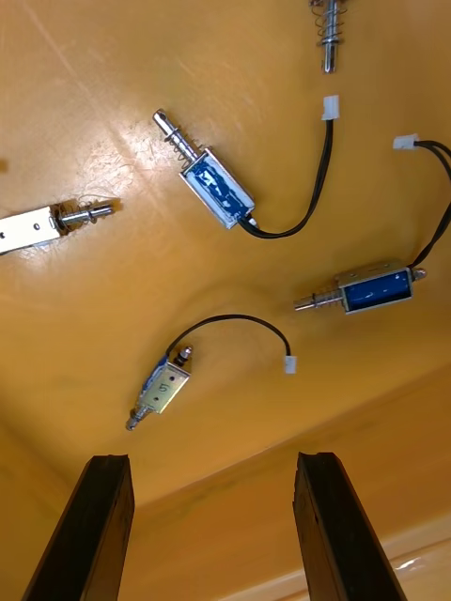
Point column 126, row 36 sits 5.4 in from the camera.
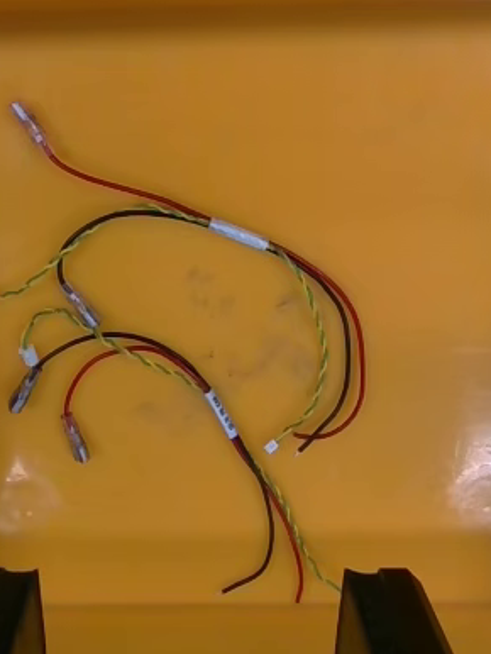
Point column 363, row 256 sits 10.2 in from the camera.
